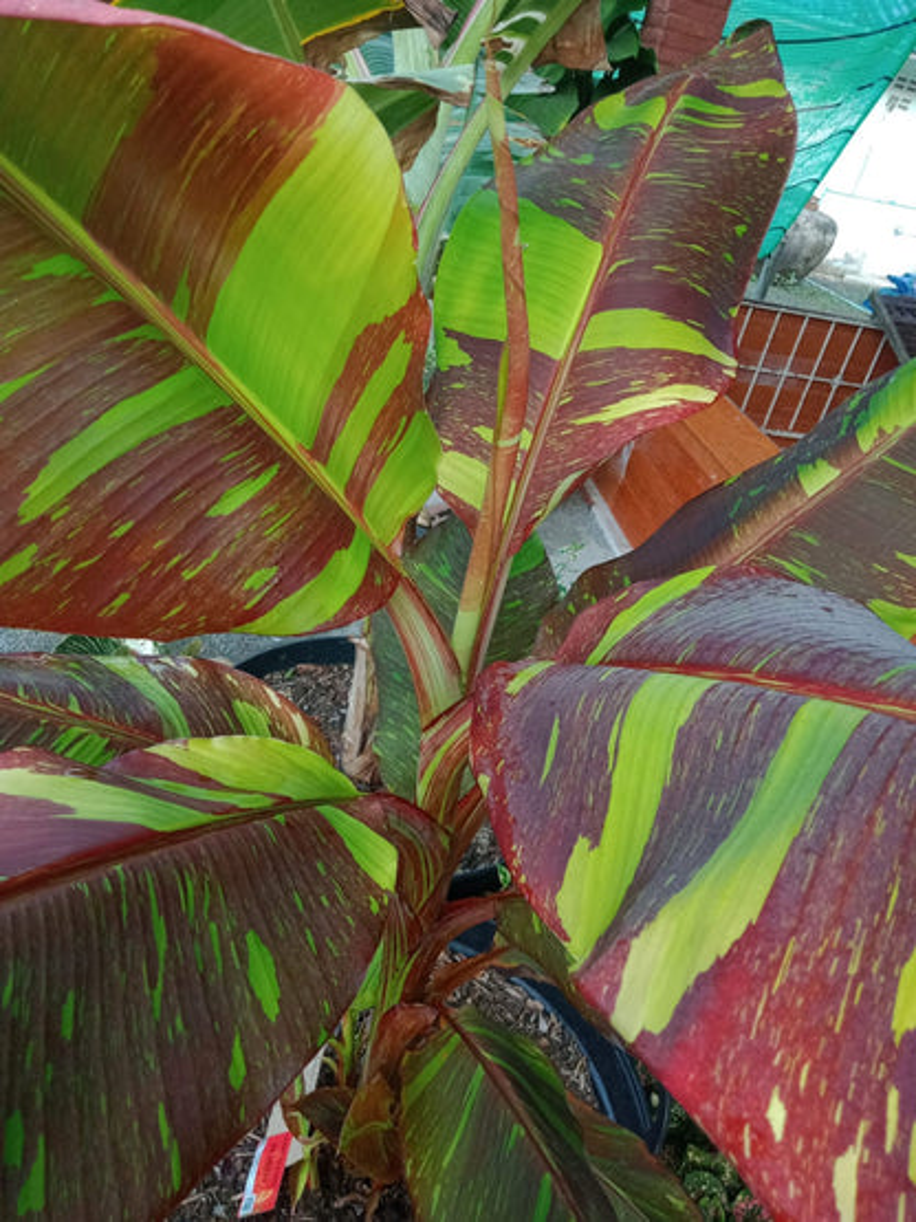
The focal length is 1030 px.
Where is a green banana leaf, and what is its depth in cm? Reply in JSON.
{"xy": [613, 276], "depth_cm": 68.8}
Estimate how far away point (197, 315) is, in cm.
47.3
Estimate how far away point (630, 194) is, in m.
0.695
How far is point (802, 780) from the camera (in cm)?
40.2
